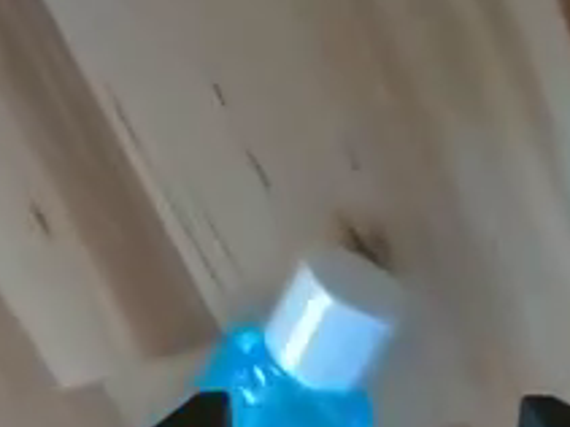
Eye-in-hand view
In three-dimensional space, how far apart are the spot at [147, 385] and the spot at [420, 166]?
84 millimeters.

What is the direct line distance between the spot at [4, 336] and the spot at [244, 49]?
92 millimeters.

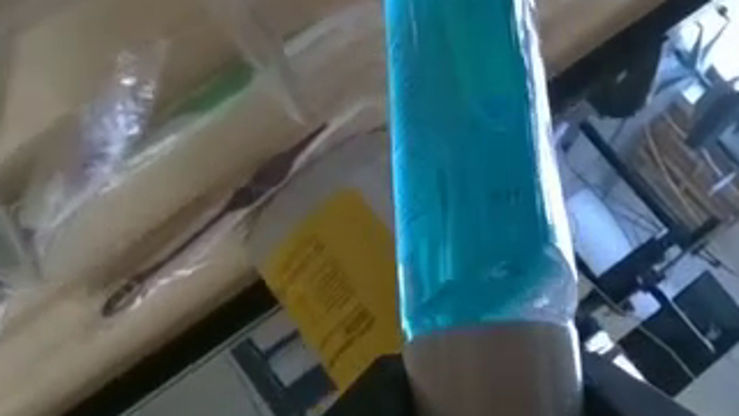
In three-dimensional space, how far apart are the spot at [128, 276] and the spot at [493, 72]?
268 millimeters.

What is the direct line distance between the spot at [234, 146] and the spot at [645, 410]?
233 millimeters.

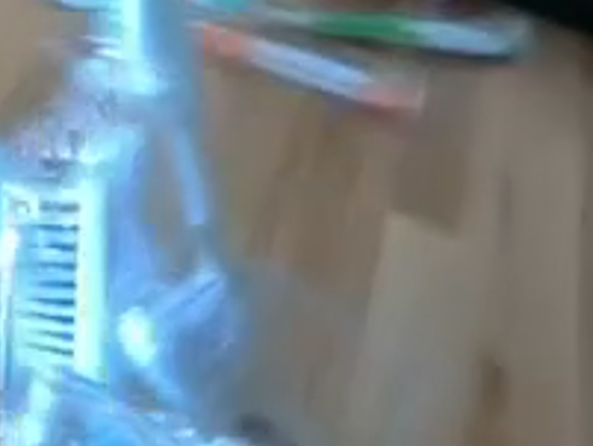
In three-dimensional space, how far apart are the spot at [240, 217] and the spot at [550, 181]?
170 millimeters.

What is the direct line distance between the spot at [355, 400] and the spot at [272, 217]?
89 millimeters.

